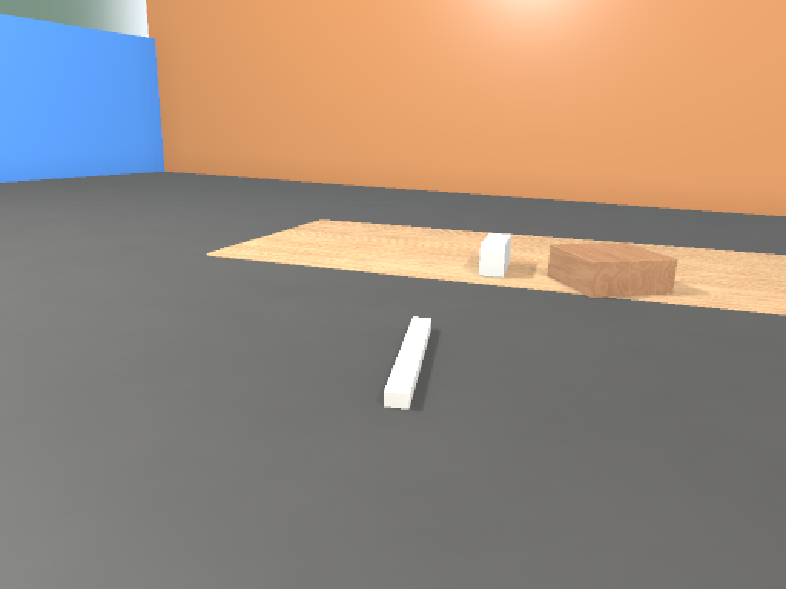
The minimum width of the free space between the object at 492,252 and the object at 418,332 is 15 centimetres.
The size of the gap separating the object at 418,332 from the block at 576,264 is 15 centimetres.
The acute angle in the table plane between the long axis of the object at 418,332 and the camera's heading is 8°.
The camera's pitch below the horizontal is 15°.
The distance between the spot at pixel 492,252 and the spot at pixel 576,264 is 7 centimetres.
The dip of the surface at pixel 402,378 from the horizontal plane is 0°.
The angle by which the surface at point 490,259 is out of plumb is 0°.
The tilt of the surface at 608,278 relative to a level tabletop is 90°.
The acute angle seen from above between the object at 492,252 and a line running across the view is 74°.
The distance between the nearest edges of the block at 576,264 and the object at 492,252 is 4 centimetres.
